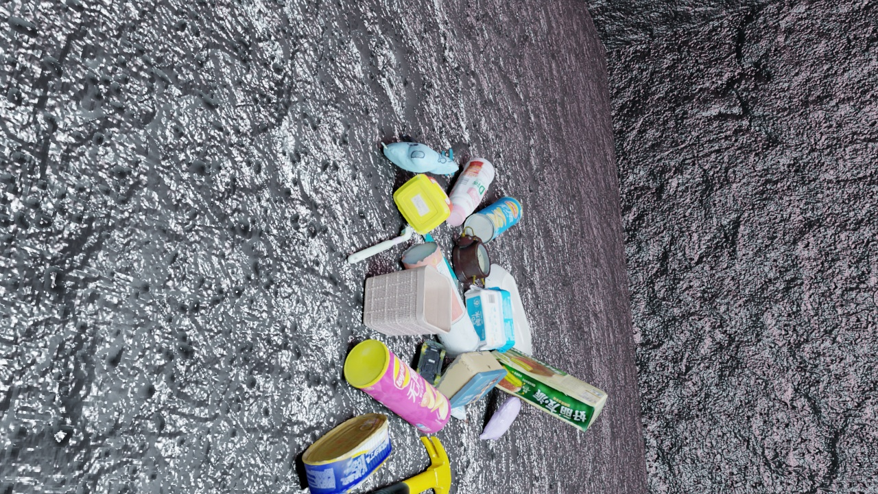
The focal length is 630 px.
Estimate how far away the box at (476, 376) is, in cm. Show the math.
Edge pixels: (446, 396), (492, 355)
True size parallel to the image plane ~ 11.2 cm
Apparent size = sqrt((492 - 446)**2 + (396 - 355)**2) = 62 px
Depth = focal length * true size / apparent size = 630 * 11.2 / 62 = 113.8 cm
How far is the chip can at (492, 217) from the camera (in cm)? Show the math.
Edge pixels: (463, 235), (520, 203)
True size parallel to the image plane ~ 14.7 cm
Apparent size = sqrt((520 - 463)**2 + (235 - 203)**2) = 65 px
Depth = focal length * true size / apparent size = 630 * 14.7 / 65 = 142.5 cm
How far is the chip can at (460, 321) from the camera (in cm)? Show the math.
Edge pixels: (416, 244), (469, 352)
True size parallel to the image plane ~ 21.3 cm
Apparent size = sqrt((469 - 416)**2 + (352 - 244)**2) = 120 px
Depth = focal length * true size / apparent size = 630 * 21.3 / 120 = 111.8 cm
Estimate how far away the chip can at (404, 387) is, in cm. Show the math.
Edge pixels: (348, 353), (449, 418)
True size parallel to the image plane ~ 18.1 cm
Apparent size = sqrt((449 - 348)**2 + (418 - 353)**2) = 120 px
Depth = focal length * true size / apparent size = 630 * 18.1 / 120 = 95.0 cm
